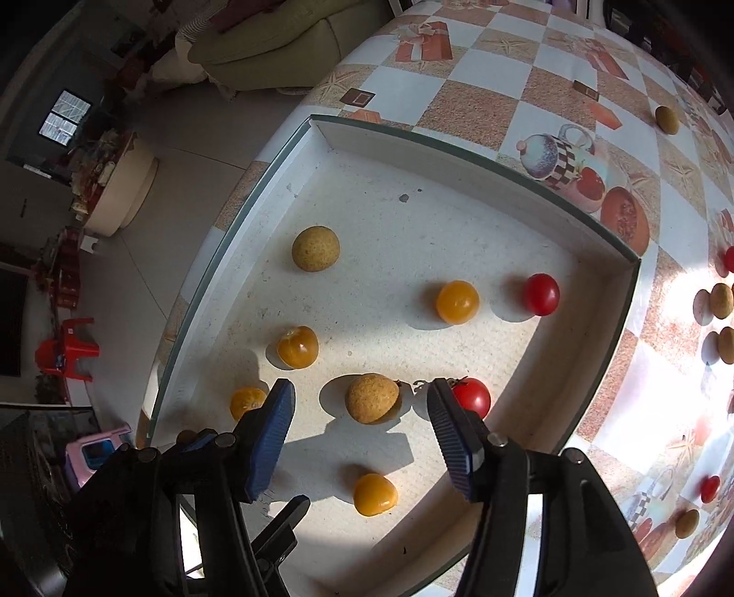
Query: Need depth of the red tomato at (473,397) from the camera. I need it in mm.
Result: 113
Query: Let me know the depth of the white tray at (542,202). I need it in mm.
Result: 107
Query: Looking at this photo, would you say point (268,426) is nearer to the camera than point (425,416)? Write 1 for yes and 0 for no.
Result: 1
Query: Is the tan round fruit at (370,397) in front of point (248,239), as seen from the camera? Write 1 for yes and 0 for no.
Result: 1
